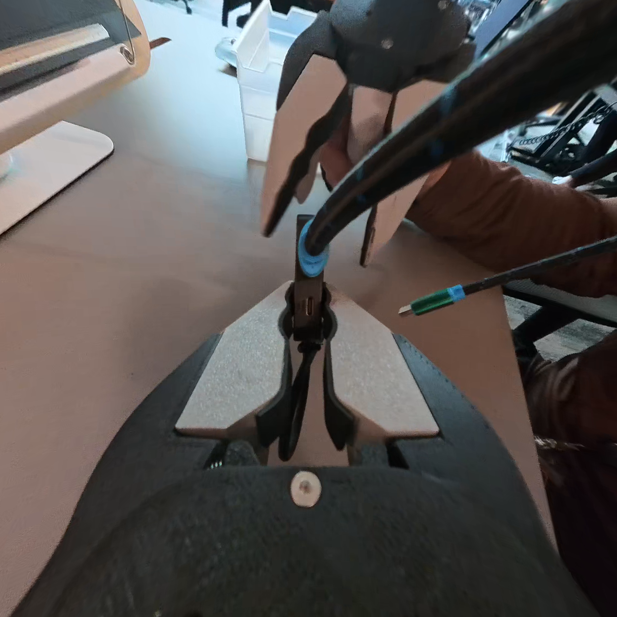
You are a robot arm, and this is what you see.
Question: How far does the surface at (77,25) lie from the point of view of this shot? Roughly is fine.
Answer: The scene depth at the surface at (77,25) is 19 cm.

Question: Between the surface at (585,189) and the surface at (77,25), what's the distance? Roughly is fine.
Answer: distance from the surface at (585,189) to the surface at (77,25) is roughly 288 cm

Question: the depth at the surface at (490,182)? Roughly is fine.
Answer: The surface at (490,182) has a depth from the camera of 26 cm.

